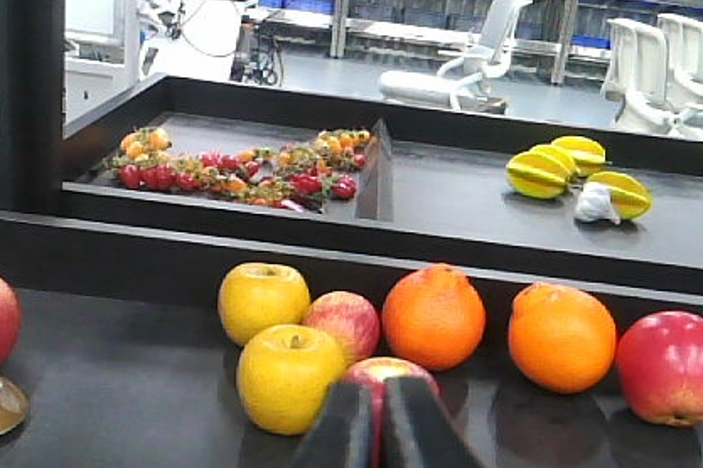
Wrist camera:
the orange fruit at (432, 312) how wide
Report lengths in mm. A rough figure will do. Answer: 89
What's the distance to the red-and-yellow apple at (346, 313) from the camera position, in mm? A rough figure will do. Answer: 699
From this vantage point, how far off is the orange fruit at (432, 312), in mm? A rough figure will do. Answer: 711
